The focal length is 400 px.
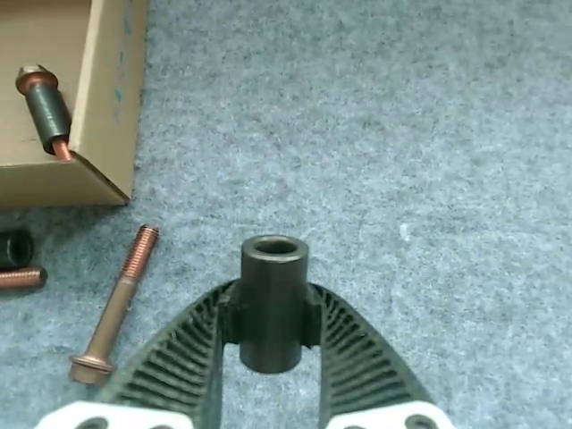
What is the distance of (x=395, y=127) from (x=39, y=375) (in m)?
0.21

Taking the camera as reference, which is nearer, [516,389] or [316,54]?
[516,389]

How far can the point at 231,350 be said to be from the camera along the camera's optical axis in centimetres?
18.6

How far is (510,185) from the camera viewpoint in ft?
0.68

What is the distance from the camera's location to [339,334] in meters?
0.10

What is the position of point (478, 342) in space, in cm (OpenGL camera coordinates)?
(8.3, -5.8, -18.4)

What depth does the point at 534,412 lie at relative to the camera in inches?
6.81

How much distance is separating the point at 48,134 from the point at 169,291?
10.2cm

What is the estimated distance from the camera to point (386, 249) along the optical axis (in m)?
0.20

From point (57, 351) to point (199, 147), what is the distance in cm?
12.1

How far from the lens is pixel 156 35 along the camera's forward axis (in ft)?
0.82

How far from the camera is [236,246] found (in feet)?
0.66

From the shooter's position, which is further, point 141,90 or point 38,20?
point 38,20

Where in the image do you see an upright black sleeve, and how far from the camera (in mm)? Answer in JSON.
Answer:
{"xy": [273, 299], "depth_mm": 109}

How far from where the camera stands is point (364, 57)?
23.9 centimetres

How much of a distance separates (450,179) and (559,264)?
6.5 cm

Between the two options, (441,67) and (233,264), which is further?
(441,67)

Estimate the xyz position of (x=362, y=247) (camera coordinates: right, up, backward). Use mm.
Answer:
(33, -16, -200)
